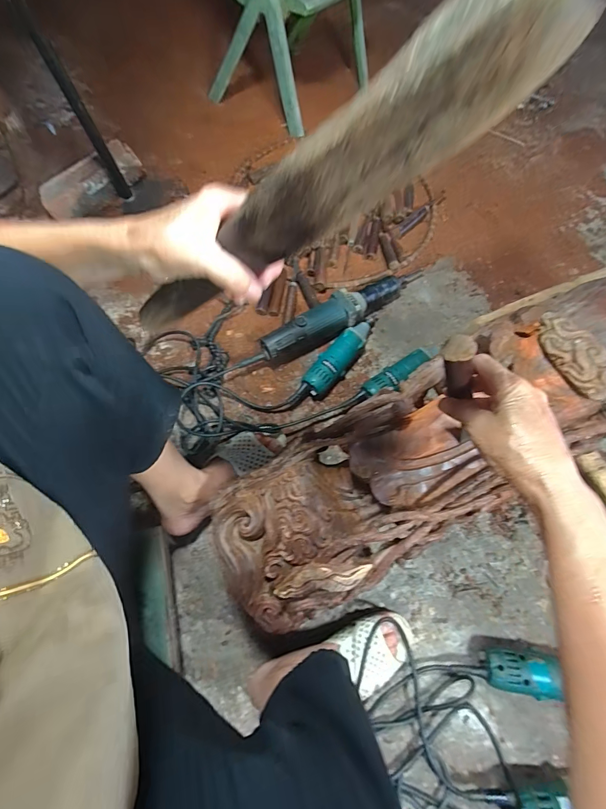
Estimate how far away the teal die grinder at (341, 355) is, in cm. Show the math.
Opposite edges: (372, 320), (309, 396)
Physical size ≈ 19.7 cm
Size in the image = √((372 − 309)² + (396 − 320)²) = 99 px
Focal length ≈ 360 px
Distance = focal length × physical size ÷ size in the image = 360 × 19.7 ÷ 99 = 71.6 cm
